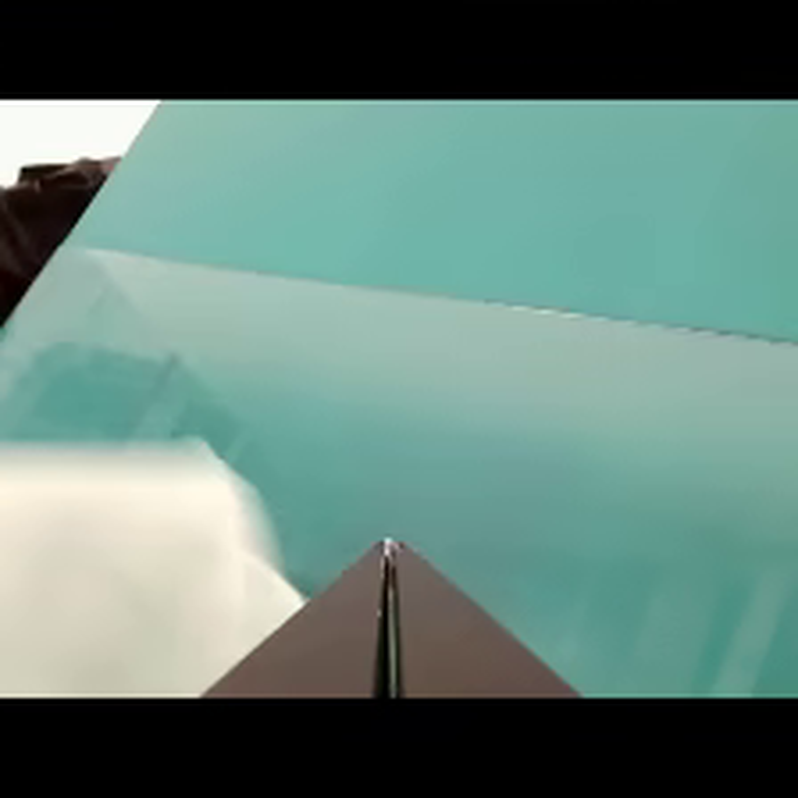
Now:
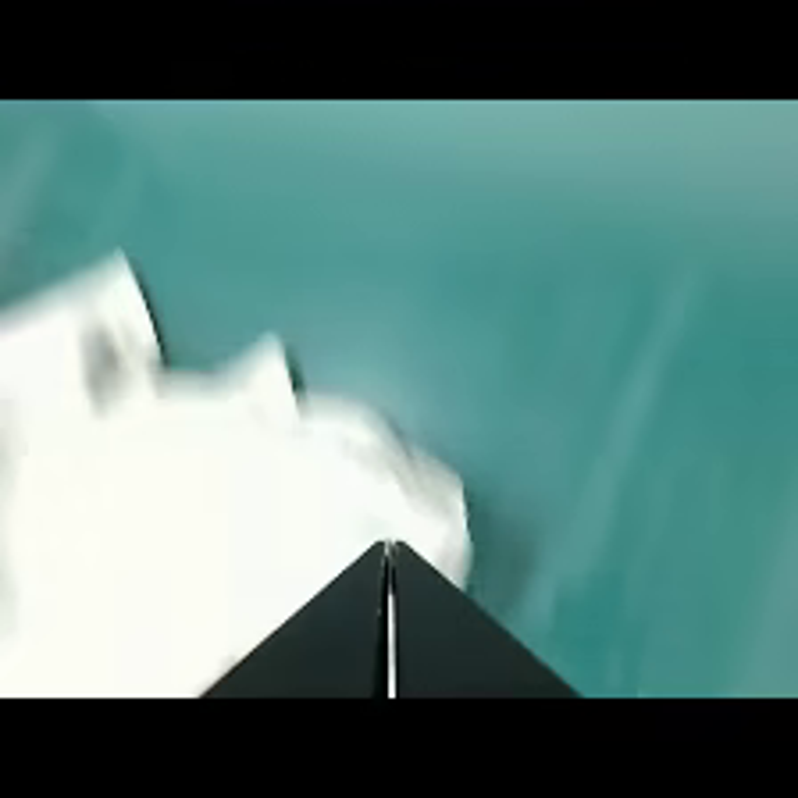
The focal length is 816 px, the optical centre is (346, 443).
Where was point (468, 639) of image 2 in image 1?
on the gripper
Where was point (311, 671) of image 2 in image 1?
on the gripper
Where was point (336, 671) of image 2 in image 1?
on the gripper
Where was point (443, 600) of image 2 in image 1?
on the gripper
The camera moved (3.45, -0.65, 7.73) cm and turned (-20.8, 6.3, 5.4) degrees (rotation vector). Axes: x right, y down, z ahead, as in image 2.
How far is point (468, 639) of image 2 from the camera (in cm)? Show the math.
Match in image 1: it moves with the camera, so can't triangulate
Depth by eye ≈ 12.2 cm
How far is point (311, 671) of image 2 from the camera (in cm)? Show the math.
Match in image 1: it moves with the camera, so can't triangulate
Depth by eye ≈ 11.0 cm
